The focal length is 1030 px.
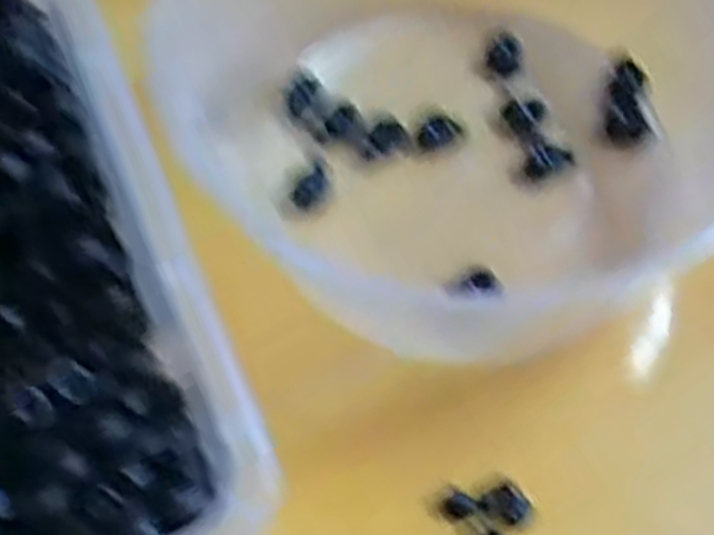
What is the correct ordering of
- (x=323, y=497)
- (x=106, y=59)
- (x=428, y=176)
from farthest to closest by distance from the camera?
(x=428, y=176)
(x=323, y=497)
(x=106, y=59)

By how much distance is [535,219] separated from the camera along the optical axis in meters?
0.431

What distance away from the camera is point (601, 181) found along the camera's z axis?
1.454 feet

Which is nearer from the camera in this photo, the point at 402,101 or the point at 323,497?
the point at 323,497

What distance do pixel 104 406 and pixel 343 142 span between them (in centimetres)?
15.4

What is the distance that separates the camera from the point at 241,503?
246mm

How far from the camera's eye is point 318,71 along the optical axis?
45.9cm

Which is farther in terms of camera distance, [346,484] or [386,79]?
[386,79]

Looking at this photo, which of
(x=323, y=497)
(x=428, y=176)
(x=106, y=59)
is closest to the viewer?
(x=106, y=59)

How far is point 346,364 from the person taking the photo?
394mm

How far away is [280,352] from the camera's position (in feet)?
1.278

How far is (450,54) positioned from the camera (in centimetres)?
46.0

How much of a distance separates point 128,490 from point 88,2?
15.4 cm

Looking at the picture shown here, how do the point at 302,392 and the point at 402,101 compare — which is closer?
the point at 302,392

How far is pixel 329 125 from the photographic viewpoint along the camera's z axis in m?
0.450

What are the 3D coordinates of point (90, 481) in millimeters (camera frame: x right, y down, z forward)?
(-89, 71, 346)

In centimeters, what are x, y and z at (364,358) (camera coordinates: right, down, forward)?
(0.3, 3.5, 39.7)

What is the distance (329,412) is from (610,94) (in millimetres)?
189

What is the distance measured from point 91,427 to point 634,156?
25.0cm

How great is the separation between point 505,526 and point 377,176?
15.9 centimetres

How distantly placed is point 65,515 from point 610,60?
0.294m

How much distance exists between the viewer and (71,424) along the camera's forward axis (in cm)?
36.8

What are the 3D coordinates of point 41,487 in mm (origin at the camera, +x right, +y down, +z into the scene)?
(-106, 74, 351)
